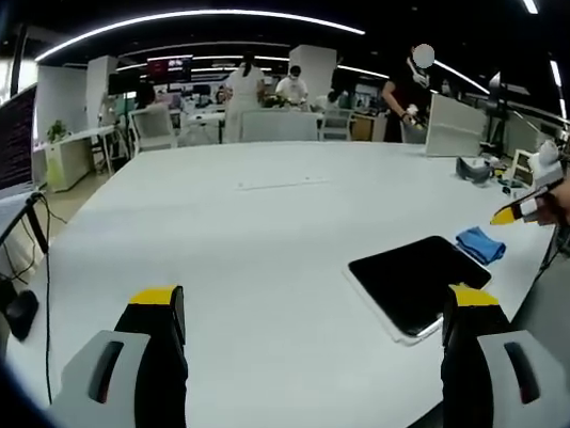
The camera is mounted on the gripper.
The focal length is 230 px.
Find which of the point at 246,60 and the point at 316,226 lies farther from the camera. the point at 246,60
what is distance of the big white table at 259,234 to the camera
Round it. roughly 0.43 m
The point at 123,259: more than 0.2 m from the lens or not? yes
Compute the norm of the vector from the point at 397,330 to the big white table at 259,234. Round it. roughly 0.29 m
